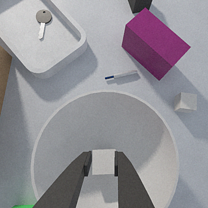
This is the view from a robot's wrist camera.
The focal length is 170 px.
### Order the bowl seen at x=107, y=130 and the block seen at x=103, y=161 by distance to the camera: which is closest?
The block.

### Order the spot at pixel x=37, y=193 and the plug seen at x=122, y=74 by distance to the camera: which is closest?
The spot at pixel x=37, y=193.

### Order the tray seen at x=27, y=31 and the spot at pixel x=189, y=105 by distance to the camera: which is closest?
The spot at pixel x=189, y=105.

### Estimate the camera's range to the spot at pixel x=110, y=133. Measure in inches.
9.9 in.

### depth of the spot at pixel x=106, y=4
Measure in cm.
30.5 cm.

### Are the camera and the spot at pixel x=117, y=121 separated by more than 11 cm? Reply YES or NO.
YES.

